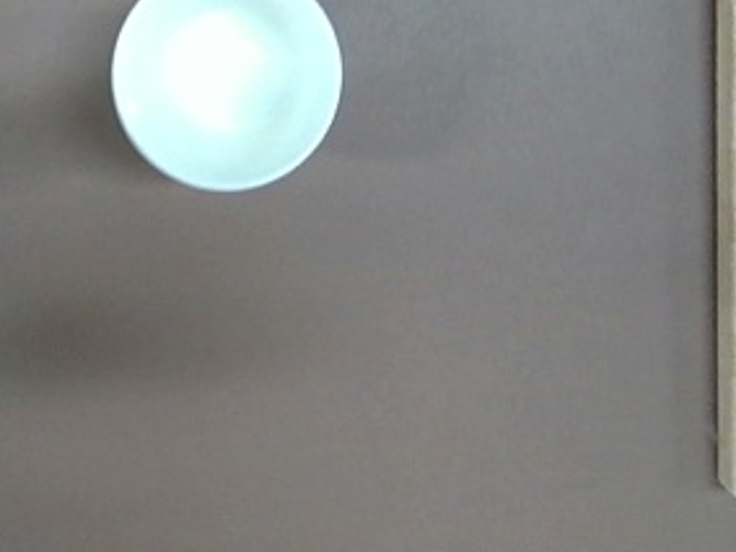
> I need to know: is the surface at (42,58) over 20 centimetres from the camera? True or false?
true
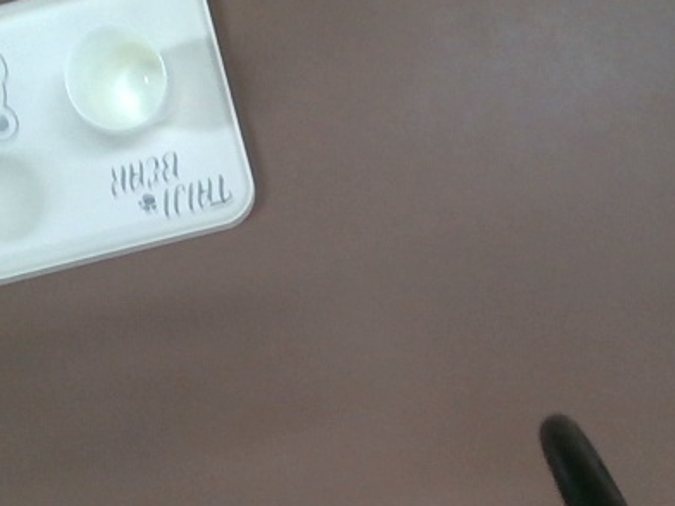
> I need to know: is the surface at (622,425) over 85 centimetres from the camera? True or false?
false
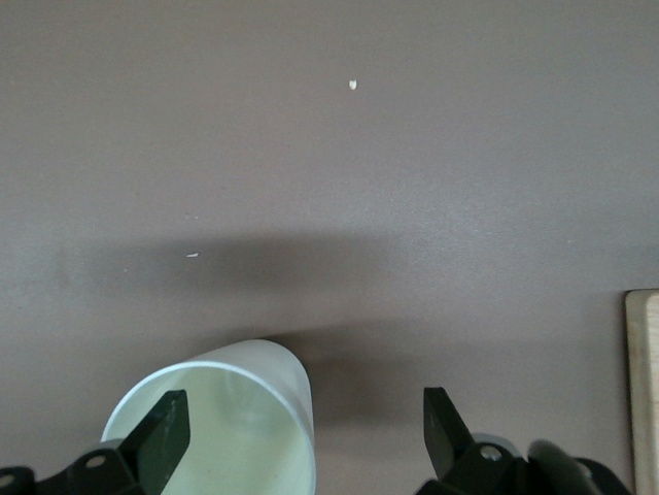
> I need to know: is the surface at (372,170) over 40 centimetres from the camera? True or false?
false
